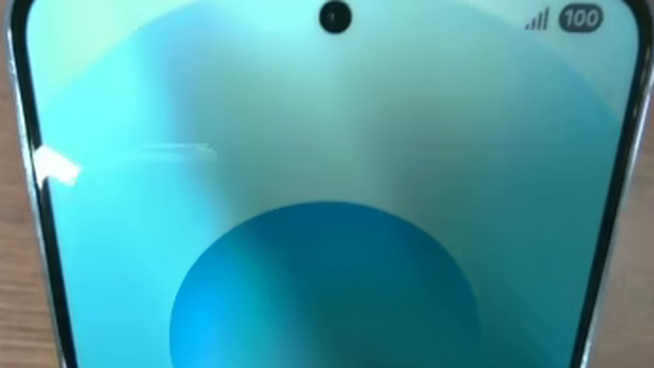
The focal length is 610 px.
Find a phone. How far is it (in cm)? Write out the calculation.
Location: (332, 133)
Edges: (46, 269), (604, 269)
Span in the image = 604 − 46 = 558 px
Physical span ≈ 7.0 cm
Distance from the camera = focal length × physical span ÷ span in the image = 610 × 7.0 ÷ 558 = 7.7 cm
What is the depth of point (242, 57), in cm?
6.7
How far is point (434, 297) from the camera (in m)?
0.078
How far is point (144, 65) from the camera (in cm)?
6.7
